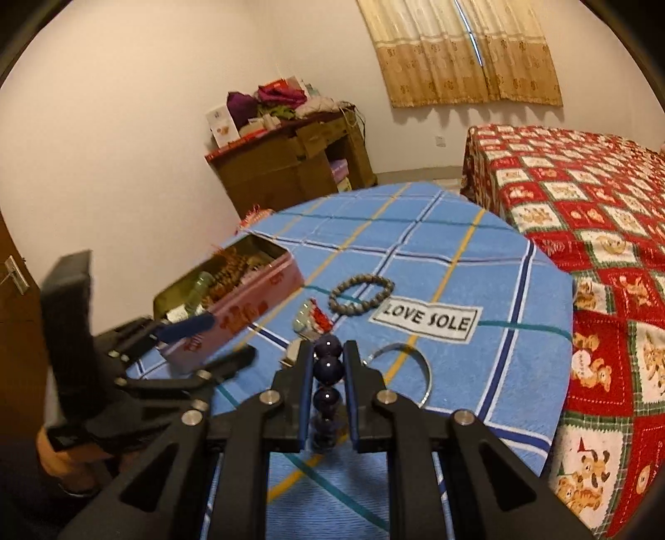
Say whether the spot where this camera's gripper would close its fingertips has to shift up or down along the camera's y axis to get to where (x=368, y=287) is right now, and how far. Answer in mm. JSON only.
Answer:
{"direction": "up", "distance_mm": 32}

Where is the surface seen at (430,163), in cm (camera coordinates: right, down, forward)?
(92.7, -104.8, 191.3)

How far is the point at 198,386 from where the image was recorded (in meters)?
0.132

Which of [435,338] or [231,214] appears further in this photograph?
[231,214]

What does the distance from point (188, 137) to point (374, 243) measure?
1.437m

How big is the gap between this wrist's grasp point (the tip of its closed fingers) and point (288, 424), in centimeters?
6.1

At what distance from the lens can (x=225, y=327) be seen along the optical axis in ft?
0.882

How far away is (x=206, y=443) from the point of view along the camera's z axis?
2.41 inches

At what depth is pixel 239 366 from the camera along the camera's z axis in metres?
0.168

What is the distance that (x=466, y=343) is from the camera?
0.165m

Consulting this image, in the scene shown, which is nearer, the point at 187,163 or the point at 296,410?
the point at 296,410

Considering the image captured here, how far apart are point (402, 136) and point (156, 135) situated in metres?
1.855

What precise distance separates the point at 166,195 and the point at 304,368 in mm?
1397

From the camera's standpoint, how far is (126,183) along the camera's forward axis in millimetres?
888

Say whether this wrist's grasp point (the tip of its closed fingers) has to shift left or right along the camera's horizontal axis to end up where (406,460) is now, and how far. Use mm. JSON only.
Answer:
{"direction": "right", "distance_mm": 20}

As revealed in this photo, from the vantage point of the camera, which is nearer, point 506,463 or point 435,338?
point 506,463

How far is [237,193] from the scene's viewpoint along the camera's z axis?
4.735ft

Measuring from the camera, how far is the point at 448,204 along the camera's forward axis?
13.12 inches

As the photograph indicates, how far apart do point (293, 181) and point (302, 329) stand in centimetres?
116.2

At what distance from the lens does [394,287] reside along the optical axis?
25.0 centimetres

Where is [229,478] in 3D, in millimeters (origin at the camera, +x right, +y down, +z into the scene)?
(-23, 47, 45)

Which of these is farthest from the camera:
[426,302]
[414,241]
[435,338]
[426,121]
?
[426,121]

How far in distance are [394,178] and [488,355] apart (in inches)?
90.18

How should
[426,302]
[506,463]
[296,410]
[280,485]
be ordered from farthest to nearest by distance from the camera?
[426,302] → [280,485] → [296,410] → [506,463]

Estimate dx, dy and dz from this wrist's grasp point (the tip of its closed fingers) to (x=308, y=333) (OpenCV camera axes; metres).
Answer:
(-0.017, 0.012, 0.115)

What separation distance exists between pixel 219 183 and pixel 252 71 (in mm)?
1096

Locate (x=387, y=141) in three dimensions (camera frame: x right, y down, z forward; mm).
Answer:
(552, -1239, 1923)
